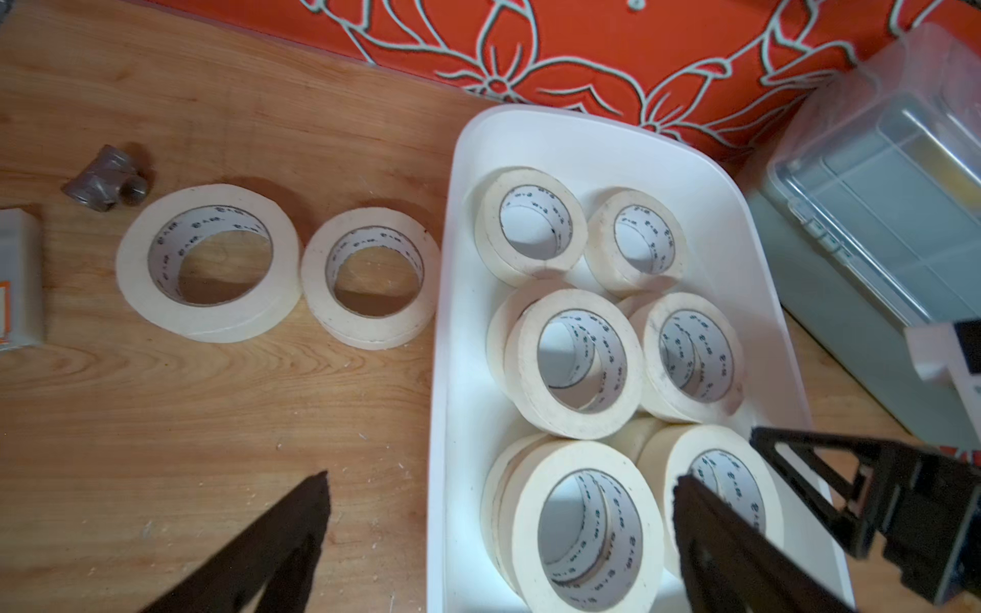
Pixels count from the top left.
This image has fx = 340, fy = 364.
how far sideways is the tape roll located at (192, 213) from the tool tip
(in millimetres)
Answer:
left by 240
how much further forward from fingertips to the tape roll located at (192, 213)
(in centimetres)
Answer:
20.9
